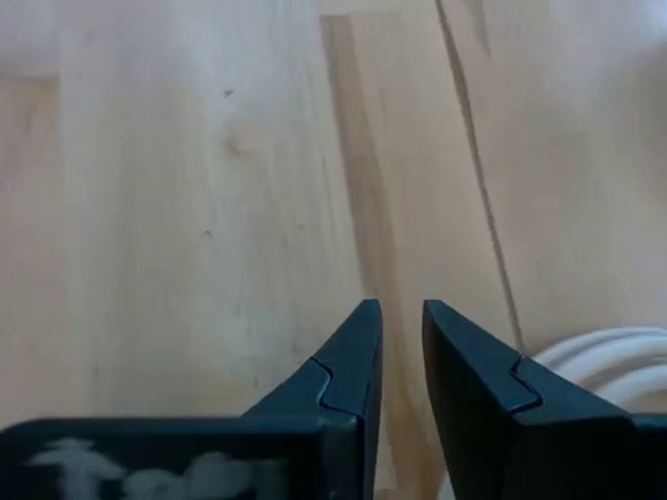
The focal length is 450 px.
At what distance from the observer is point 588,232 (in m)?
0.143

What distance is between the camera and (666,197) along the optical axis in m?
0.146

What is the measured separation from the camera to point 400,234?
0.469ft

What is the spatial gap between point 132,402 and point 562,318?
0.130 metres

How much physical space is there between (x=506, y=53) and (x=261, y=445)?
16.4 centimetres

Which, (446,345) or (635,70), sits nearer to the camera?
(446,345)

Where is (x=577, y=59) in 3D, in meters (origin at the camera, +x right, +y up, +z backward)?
(0.089, 0.070, -0.158)

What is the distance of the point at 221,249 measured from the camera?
0.466 feet

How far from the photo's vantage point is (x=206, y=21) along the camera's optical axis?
0.526ft

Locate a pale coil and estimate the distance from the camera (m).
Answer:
[635, 364], 0.127 m

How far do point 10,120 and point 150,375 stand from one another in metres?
0.095

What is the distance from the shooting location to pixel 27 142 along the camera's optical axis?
150mm

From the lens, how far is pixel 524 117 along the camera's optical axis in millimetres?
152

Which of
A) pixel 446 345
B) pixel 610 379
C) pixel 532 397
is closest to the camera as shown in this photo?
pixel 532 397

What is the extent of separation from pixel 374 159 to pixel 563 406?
0.105 m

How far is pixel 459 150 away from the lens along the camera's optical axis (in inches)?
5.88

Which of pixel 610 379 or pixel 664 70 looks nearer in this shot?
pixel 610 379

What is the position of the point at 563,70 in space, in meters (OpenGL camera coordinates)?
(0.083, 0.065, -0.156)
